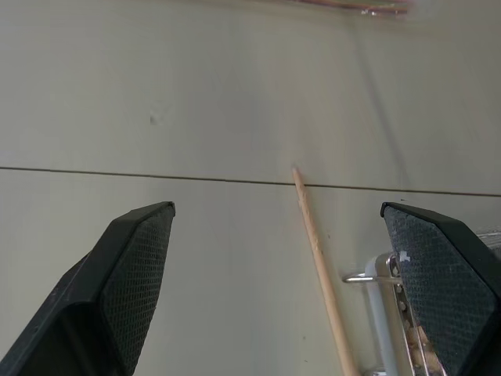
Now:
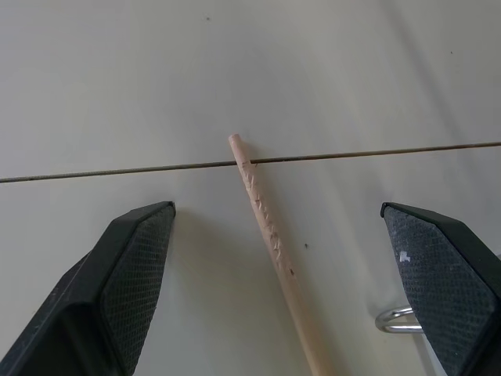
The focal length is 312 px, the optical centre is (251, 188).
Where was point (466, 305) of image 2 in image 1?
on the gripper
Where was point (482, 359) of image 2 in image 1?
on the gripper
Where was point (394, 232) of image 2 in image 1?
on the gripper
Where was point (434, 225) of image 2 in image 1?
on the gripper
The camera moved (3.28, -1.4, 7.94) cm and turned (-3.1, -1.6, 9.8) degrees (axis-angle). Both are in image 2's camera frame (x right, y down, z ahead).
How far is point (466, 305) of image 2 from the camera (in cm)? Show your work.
Match in image 1: it moves with the camera, so can't triangulate
Depth ≈ 6.3 cm
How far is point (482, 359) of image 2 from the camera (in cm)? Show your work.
Match in image 1: it moves with the camera, so can't triangulate
Depth ≈ 6.0 cm
